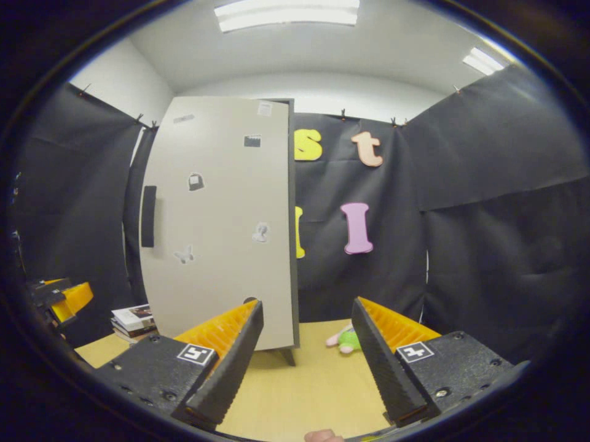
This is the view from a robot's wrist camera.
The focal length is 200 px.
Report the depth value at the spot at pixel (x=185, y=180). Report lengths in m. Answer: Roughly 0.332 m from the viewpoint.
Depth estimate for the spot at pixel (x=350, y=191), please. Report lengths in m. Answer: Its depth is about 1.020 m.
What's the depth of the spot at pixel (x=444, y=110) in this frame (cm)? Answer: 65.8 cm, roughly.
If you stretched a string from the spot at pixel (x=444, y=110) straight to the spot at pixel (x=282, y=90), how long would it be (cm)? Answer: The distance is about 114.3 cm.
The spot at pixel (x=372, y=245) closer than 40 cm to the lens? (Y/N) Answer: N.
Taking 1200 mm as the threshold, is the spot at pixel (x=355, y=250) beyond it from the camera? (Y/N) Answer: N.
